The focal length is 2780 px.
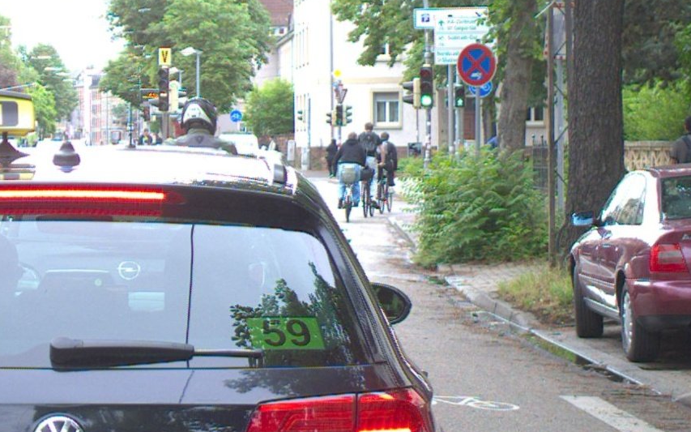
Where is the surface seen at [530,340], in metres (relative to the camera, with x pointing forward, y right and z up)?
(22.40, 1.48, -0.99)

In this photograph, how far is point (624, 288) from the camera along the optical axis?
2141 cm

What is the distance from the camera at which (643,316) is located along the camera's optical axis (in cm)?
2074

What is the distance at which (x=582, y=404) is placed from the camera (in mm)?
17115

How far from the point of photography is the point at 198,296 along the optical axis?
5.63 meters

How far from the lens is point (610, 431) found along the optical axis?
15.5 metres

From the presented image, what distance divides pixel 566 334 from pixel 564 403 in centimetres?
622

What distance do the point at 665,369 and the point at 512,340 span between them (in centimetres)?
265

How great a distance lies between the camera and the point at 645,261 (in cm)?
2058

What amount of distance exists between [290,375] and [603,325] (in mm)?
17401

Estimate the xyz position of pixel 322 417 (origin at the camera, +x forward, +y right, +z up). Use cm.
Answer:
(559, -5, -40)

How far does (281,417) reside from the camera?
18.2 feet

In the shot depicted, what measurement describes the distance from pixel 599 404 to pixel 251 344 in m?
11.8

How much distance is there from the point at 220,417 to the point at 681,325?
14413mm

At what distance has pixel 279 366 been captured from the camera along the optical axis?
559 cm

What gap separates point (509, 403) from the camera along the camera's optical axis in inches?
666

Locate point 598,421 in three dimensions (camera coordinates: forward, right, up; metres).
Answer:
(15.99, 1.44, -1.17)

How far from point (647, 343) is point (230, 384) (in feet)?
49.3
